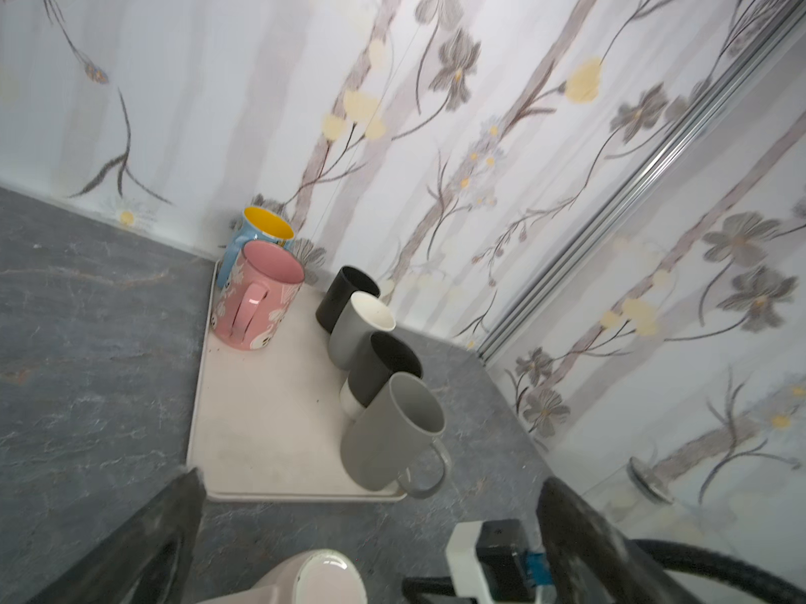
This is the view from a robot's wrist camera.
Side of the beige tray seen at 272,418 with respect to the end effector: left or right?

left

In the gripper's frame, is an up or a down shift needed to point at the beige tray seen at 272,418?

down

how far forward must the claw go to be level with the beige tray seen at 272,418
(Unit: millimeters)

238 mm

